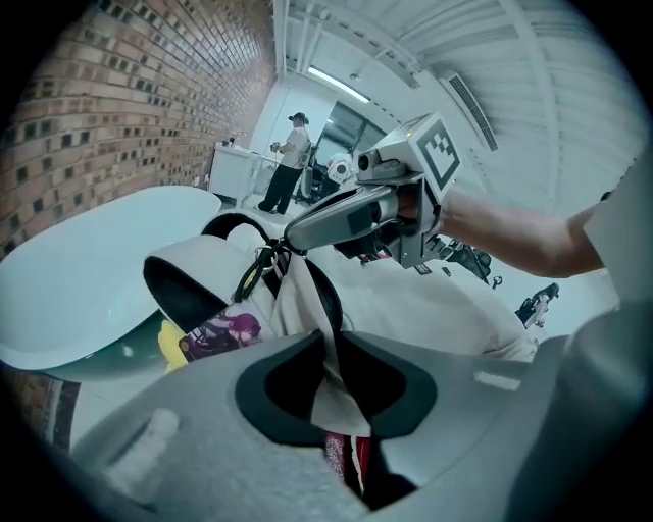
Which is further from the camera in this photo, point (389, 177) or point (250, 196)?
point (250, 196)

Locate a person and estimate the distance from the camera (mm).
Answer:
(290, 163), 1932 mm

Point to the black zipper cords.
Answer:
(255, 270)

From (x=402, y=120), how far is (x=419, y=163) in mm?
4509

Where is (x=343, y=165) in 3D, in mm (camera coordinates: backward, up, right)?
(-2785, 1800, 283)

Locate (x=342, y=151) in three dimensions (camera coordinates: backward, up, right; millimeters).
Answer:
(-3429, 2647, 334)

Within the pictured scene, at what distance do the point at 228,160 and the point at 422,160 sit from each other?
2.192m

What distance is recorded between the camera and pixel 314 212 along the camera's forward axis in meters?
0.129

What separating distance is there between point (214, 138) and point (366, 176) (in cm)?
210.1

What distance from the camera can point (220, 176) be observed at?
1.576 meters

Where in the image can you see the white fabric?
[329, 393]

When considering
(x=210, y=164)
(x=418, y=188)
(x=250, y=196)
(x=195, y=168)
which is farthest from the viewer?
(x=250, y=196)

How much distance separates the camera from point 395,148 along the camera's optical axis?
0.112 metres

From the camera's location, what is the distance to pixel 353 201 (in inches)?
4.67

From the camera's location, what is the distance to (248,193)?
225.4 cm

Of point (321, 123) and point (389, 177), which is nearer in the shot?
point (389, 177)

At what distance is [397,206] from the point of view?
129 mm

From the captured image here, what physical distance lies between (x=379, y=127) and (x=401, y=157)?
4721 millimetres

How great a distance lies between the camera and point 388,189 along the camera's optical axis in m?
0.122

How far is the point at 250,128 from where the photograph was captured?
2.231m
